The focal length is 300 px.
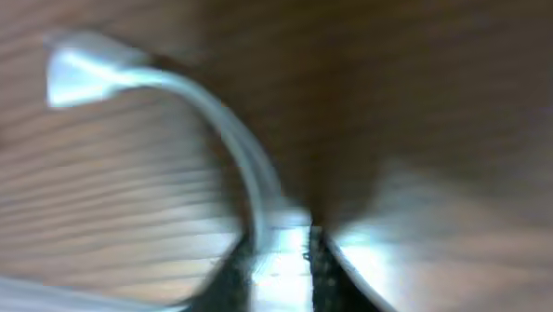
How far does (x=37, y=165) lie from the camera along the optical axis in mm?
94

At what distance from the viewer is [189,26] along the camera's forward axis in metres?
0.072

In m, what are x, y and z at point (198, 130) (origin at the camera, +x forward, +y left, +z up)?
(0.081, 0.021, 0.007)

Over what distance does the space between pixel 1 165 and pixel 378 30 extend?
11.9cm

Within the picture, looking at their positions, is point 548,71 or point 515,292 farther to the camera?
point 515,292

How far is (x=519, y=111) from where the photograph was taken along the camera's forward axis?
0.069m

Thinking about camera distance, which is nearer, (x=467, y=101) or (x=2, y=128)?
(x=467, y=101)

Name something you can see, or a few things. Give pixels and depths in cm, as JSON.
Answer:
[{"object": "small white plug", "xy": [76, 67], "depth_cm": 7.8}]

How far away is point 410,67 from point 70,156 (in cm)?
9.8

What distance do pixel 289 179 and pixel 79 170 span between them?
0.213ft

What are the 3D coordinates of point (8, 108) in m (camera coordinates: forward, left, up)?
(0.087, 0.078, 0.014)

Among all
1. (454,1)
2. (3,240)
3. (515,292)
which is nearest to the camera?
(454,1)

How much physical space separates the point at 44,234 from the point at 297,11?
11.3 centimetres

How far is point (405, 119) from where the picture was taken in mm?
74

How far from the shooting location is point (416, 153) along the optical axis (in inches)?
3.02

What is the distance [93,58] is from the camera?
0.077 m

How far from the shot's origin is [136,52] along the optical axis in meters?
0.075

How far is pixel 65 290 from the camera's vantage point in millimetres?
117
